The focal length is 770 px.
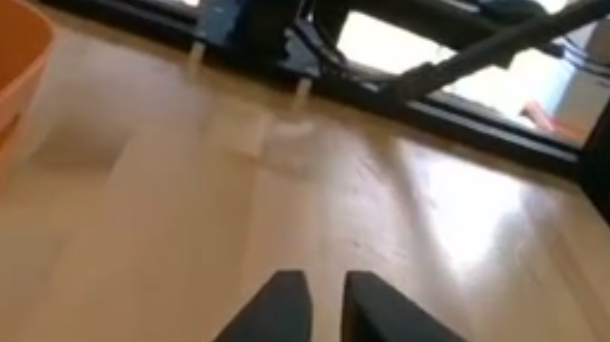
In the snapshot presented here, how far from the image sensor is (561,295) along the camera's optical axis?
1.827 feet

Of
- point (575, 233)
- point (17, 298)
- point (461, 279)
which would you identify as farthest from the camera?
point (575, 233)

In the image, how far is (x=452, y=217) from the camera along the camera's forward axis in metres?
0.61

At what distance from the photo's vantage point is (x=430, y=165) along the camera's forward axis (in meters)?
0.70

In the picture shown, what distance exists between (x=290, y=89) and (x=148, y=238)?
0.34 m

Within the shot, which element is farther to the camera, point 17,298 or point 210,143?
point 210,143

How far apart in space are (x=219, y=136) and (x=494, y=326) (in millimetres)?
245

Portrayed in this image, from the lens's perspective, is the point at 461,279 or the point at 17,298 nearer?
the point at 17,298

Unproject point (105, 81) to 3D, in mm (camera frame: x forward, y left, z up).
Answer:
(607, 161, 72)

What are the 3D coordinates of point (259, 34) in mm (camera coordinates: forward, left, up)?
(735, 45, 131)

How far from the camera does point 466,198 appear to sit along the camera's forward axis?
658 mm

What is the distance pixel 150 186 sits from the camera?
0.49m

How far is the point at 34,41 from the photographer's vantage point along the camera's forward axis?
32.5cm

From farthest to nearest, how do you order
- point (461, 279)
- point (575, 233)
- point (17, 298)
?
1. point (575, 233)
2. point (461, 279)
3. point (17, 298)

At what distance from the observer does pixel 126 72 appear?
63.8 centimetres

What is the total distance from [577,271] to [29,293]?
42.0 centimetres

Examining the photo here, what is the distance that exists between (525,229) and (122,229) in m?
0.36

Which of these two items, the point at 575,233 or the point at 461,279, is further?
the point at 575,233

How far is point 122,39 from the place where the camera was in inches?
27.98

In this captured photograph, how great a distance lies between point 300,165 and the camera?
0.60 meters

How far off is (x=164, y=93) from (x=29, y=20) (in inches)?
12.00

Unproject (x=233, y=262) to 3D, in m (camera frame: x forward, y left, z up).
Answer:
(0.445, 0.043, -0.053)

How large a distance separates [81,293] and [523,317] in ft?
0.95
